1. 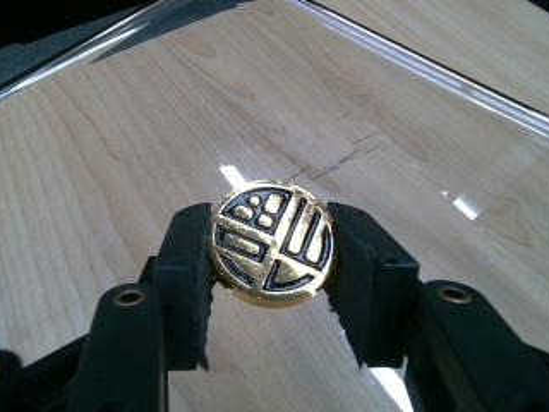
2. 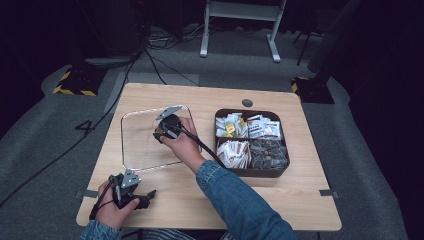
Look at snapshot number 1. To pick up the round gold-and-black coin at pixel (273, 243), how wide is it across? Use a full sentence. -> To grasp the round gold-and-black coin at pixel (273, 243), the gripper must open about 0.030 metres.
